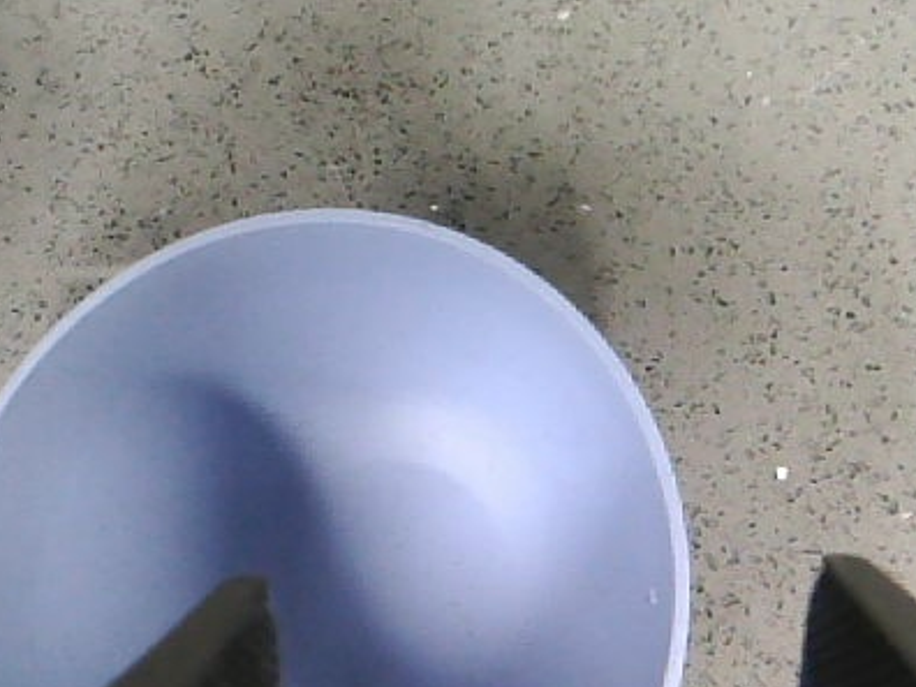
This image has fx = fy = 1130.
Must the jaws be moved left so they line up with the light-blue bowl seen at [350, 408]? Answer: yes
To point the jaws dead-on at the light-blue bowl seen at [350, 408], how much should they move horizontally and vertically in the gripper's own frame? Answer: 5.0 centimetres to the left and 4.9 centimetres down
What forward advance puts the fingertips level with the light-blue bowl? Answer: roughly 17.4 centimetres
